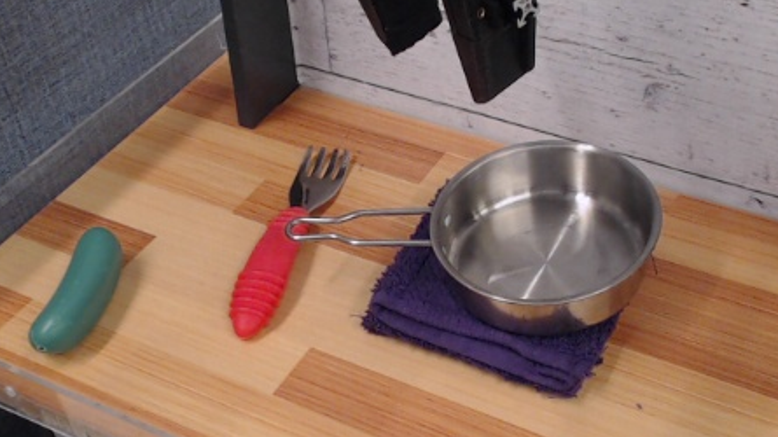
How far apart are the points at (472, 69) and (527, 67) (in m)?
0.03
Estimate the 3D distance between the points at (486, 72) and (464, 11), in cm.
2.7
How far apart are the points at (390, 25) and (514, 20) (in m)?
0.08
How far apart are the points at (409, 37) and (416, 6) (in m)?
0.01
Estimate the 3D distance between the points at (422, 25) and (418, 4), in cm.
0.9
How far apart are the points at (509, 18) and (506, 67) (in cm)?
3.6
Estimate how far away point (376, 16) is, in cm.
40.2
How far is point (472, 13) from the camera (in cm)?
34.2
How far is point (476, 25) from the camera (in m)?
0.34
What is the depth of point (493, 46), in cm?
36.8
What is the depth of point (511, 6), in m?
0.34
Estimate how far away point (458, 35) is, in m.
0.36
